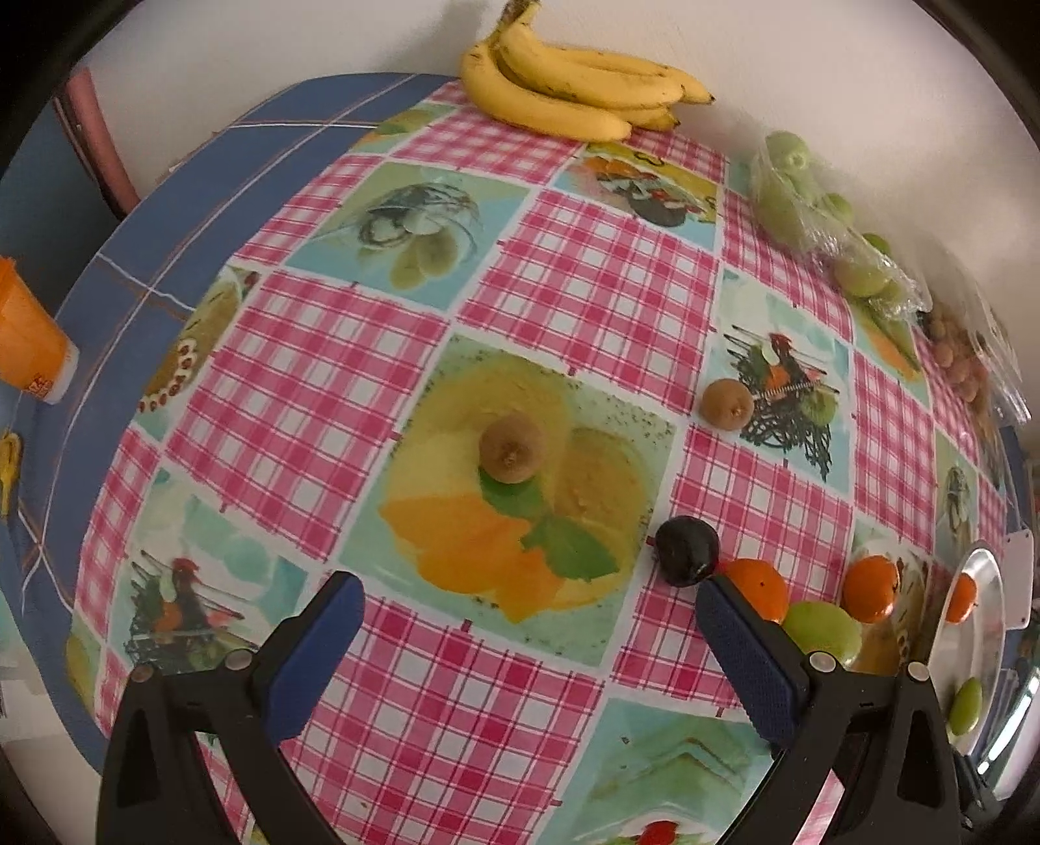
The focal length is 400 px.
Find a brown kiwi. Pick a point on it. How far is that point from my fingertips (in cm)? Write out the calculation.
Where the fingertips would meet: at (525, 560), depth ≈ 13.1 cm
Brown kiwi: at (512, 449), depth ≈ 14.3 cm
Forward = object depth − fingertip depth = 14.3 − 13.1 = 1.2 cm
Right of the fingertips ≈ -0.5 cm
Down from the fingertips ≈ -3.7 cm
Distance = √(forward² + right² + down²) = √(1.2² + (-0.5)² + (-3.7)²) = 3.9 cm
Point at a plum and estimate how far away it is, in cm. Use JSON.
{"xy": [686, 559], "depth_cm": 13.9}
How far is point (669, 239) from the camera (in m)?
0.213
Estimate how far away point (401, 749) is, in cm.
12.3
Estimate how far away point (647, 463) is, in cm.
17.0
